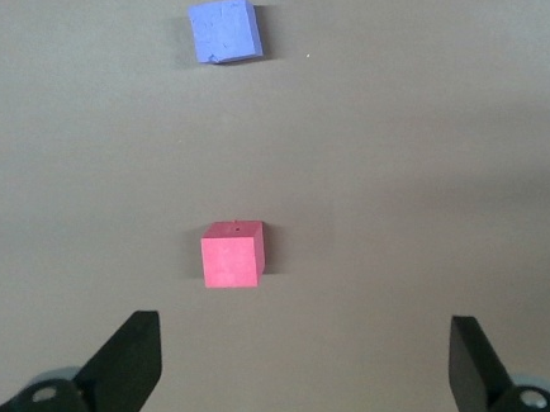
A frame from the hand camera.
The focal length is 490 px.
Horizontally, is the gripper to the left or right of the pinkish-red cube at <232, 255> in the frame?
right

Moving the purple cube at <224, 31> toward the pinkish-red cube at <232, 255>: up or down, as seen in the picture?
down

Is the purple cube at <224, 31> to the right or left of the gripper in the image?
left

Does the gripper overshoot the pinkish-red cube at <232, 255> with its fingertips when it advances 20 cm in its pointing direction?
no

